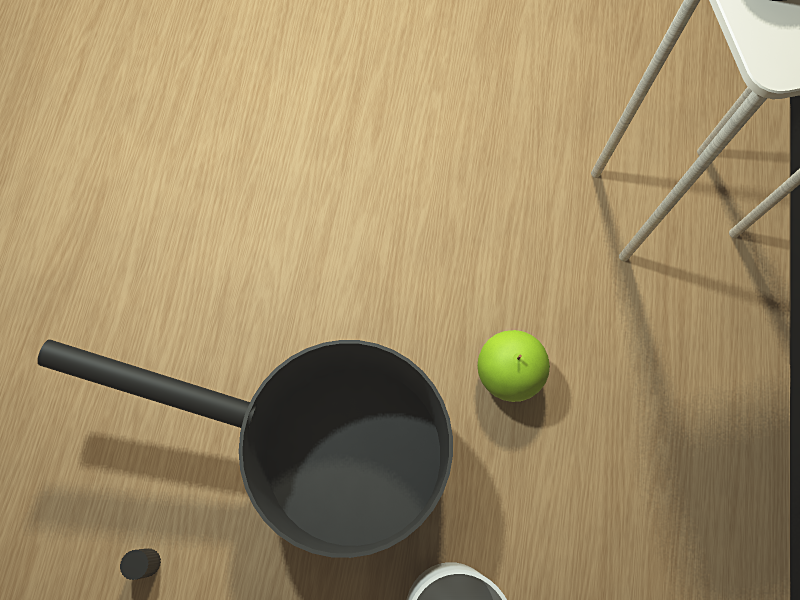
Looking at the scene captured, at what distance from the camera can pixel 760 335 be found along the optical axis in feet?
2.219

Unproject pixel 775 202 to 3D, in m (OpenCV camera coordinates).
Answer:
(0.337, -0.088, 0.628)

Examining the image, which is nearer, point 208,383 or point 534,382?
point 534,382

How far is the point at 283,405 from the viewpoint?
650 mm

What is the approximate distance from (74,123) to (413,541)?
1.828ft

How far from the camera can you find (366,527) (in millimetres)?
621

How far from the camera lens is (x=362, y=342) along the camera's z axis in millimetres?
578

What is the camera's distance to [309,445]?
2.109ft

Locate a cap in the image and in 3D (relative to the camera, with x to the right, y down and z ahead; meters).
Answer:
(140,563), at (-0.218, 0.221, 0.587)

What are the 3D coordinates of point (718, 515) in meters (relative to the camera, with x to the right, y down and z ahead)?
(0.286, 0.193, 0.627)

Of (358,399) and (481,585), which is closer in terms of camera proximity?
(481,585)

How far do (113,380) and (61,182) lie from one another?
0.287 meters

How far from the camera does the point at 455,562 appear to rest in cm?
61.6

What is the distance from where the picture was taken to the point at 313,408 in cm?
65.3

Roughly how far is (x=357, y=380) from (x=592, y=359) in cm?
22.6

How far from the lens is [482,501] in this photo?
63.1 centimetres

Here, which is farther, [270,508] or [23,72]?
[23,72]

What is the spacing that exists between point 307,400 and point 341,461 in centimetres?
6.5
